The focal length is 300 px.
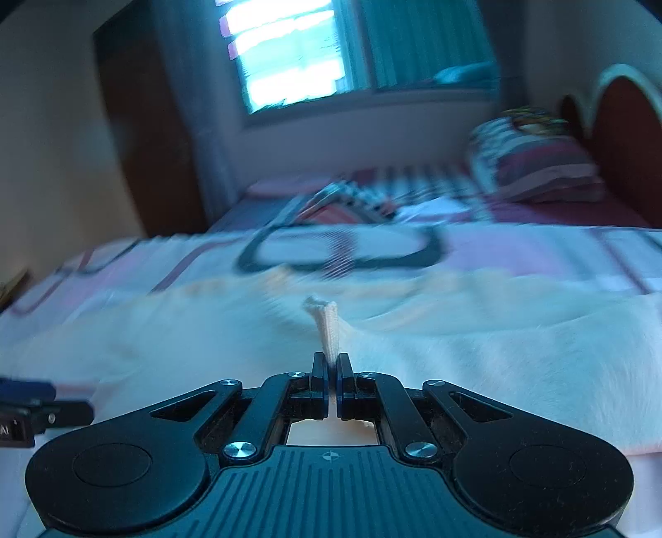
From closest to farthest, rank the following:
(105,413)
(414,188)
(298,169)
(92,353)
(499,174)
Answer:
(105,413) → (92,353) → (499,174) → (414,188) → (298,169)

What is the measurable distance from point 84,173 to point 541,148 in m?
2.907

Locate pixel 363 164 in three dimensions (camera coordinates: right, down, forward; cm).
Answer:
(19.9, -72.0, 172.2)

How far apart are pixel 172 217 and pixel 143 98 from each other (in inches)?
39.19

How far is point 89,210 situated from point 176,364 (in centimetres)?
251.5

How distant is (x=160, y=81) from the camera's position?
5.076 feet

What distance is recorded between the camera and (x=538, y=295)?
215 mm

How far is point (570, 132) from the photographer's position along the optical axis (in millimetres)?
898

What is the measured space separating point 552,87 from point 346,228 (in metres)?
1.821

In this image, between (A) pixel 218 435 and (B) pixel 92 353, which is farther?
(B) pixel 92 353

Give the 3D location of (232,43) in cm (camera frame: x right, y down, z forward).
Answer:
(-62.7, -157.3, 146.6)

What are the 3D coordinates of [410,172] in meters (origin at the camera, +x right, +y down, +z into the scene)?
(0.432, -0.609, 1.527)

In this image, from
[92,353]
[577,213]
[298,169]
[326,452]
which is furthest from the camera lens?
[298,169]

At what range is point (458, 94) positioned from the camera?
1393 millimetres

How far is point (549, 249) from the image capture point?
273 millimetres

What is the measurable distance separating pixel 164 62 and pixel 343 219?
6.223 feet

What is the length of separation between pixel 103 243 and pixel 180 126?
118.4 centimetres

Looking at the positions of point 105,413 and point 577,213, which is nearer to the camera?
point 105,413

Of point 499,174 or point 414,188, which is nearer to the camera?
point 499,174

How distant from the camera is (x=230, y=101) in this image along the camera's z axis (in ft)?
5.483

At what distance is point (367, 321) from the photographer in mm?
234

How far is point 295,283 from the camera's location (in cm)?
30.5

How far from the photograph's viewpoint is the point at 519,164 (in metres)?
0.954
